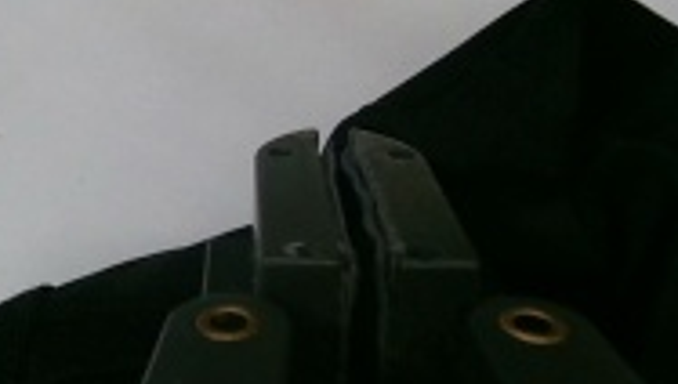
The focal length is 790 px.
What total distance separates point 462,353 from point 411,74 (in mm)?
103

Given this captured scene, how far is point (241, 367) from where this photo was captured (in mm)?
66

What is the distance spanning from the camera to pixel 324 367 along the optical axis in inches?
3.15

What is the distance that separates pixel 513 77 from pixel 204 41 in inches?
2.70

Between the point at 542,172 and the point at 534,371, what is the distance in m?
0.081

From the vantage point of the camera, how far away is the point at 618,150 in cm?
14.5

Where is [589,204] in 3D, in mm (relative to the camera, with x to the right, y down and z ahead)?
(41, 2, 137)

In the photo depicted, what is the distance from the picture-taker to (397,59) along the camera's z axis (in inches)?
6.77

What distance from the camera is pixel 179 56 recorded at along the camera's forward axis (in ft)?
0.579

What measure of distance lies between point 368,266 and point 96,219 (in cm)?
9.0

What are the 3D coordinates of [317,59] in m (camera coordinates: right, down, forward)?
(-0.005, -0.029, 0.174)

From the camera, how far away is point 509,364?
0.221 ft

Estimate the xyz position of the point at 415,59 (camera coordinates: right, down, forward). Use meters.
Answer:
(0.016, -0.029, 0.172)

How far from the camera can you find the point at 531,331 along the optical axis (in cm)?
7.4

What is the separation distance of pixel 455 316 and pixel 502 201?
0.208ft

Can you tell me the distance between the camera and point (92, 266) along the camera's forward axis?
0.151m

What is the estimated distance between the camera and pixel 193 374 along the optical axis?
6.4cm

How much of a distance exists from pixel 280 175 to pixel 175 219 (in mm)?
67
